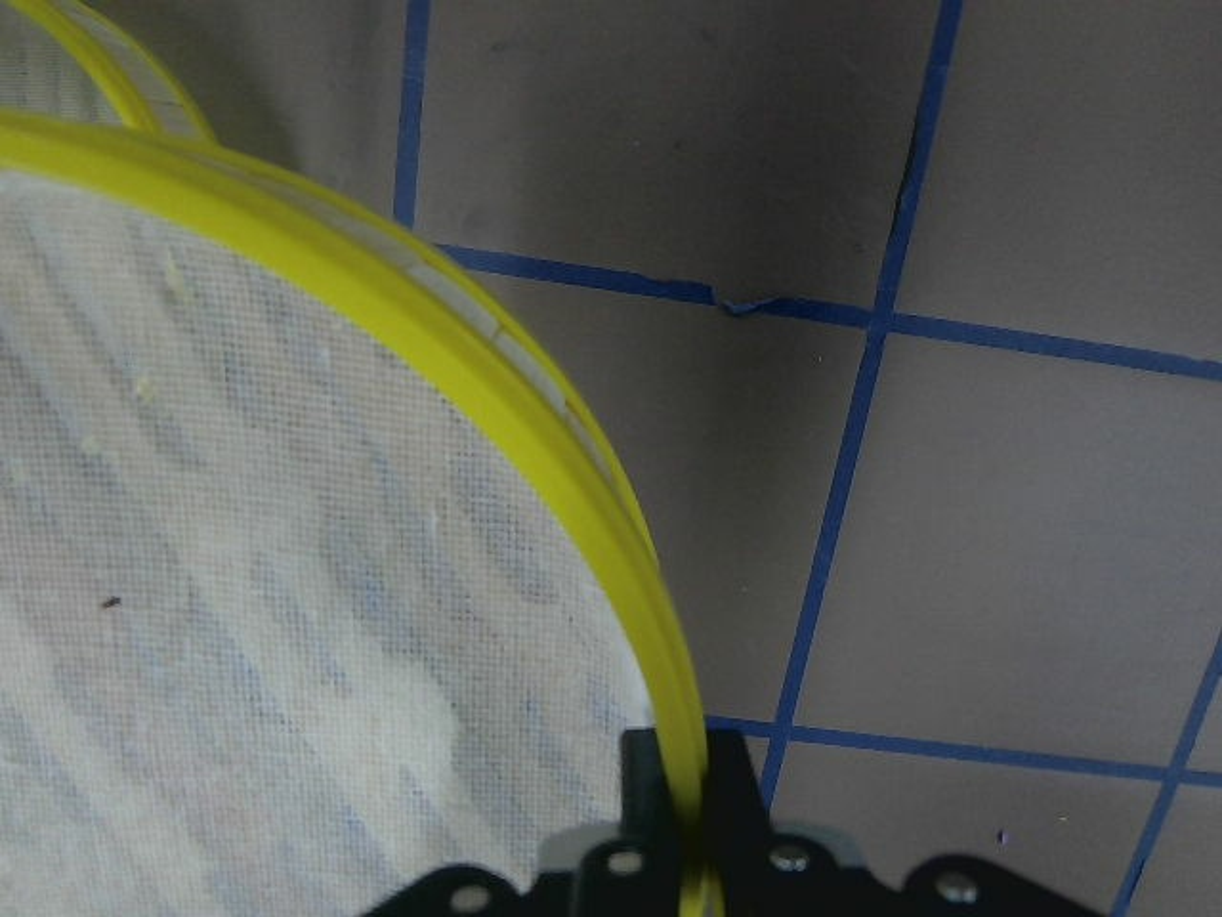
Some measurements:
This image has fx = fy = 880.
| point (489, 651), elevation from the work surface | 27.9 centimeters |
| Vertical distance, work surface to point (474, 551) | 27.9 centimeters |
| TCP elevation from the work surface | 30.2 centimeters |
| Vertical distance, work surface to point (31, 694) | 28.0 centimeters |
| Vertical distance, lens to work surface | 43.7 centimeters |
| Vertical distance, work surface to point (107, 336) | 27.9 centimeters |
